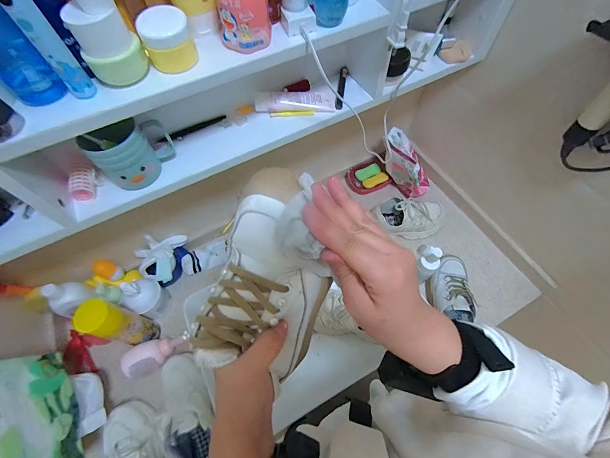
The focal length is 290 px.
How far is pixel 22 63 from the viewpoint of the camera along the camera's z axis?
327mm

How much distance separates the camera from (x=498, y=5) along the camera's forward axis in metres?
0.54

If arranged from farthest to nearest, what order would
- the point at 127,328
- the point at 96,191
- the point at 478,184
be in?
the point at 478,184 > the point at 127,328 > the point at 96,191

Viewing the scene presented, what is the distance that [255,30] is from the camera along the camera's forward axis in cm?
36.8

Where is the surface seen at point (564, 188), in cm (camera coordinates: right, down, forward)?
(56.5, -8.7, 63.6)

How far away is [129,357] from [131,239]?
272 mm

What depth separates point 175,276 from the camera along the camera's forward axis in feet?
2.54

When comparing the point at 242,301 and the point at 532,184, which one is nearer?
the point at 242,301

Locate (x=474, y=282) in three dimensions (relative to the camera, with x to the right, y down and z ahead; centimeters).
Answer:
(44.6, 14.0, 76.8)

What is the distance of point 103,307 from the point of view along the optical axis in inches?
22.28

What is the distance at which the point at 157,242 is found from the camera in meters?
0.75

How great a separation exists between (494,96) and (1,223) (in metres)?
0.97

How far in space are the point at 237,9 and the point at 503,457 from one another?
49.3cm

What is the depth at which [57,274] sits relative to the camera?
660 millimetres

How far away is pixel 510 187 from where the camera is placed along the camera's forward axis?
0.77 m

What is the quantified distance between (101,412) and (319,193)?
27.64 inches

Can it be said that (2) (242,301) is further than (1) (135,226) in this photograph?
No

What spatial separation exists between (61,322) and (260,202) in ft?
2.52

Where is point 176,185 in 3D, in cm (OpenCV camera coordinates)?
(-23.6, -7.9, 53.9)

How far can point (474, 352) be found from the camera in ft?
0.82

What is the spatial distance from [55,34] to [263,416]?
0.43m

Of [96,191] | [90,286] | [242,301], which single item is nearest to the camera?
[242,301]
